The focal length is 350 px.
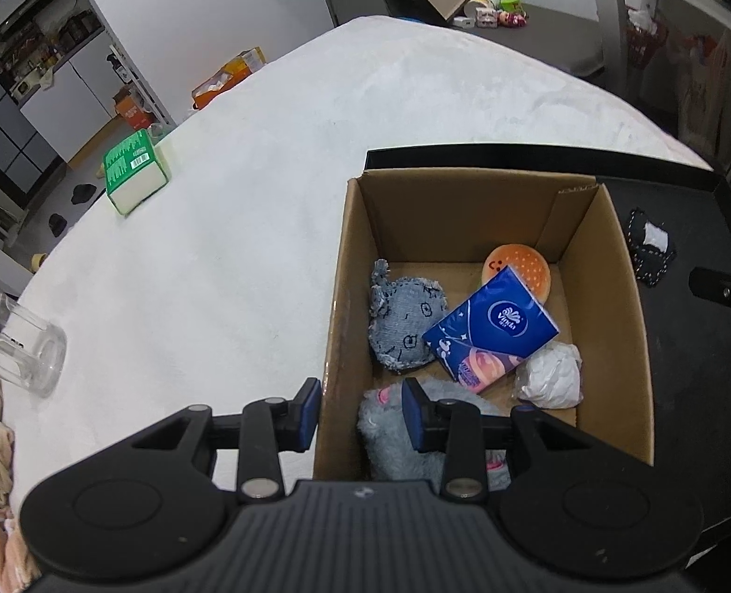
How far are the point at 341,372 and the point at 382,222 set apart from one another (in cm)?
11.0

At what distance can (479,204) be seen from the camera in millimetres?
200

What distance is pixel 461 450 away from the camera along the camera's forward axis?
0.07m

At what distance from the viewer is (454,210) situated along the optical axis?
0.21 meters

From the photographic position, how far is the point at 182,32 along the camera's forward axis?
940 mm

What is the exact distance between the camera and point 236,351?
27.9 centimetres

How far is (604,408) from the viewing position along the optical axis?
0.15 m

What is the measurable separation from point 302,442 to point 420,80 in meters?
0.47

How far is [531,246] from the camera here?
0.747 ft

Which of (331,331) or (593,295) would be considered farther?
(593,295)

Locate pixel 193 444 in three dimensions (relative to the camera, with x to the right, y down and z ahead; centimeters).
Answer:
(-4.1, 3.5, 7.1)

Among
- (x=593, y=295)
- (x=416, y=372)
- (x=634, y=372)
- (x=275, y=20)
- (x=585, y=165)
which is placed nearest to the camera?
(x=634, y=372)

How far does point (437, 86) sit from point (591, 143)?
0.21 m

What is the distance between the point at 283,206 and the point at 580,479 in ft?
1.13

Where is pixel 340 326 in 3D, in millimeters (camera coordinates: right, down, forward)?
(-12, 14, 160)

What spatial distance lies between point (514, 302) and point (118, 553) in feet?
0.65

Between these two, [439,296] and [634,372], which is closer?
[634,372]

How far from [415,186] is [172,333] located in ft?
0.88

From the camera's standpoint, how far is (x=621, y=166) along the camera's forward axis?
0.26m

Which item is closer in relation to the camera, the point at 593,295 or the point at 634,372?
the point at 634,372

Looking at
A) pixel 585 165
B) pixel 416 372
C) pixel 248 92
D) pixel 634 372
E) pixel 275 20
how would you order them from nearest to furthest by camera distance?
pixel 634 372
pixel 416 372
pixel 585 165
pixel 248 92
pixel 275 20

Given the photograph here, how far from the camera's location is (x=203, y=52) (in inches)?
41.53

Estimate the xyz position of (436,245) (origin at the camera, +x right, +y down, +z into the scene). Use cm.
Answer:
(5.0, -3.6, 24.3)
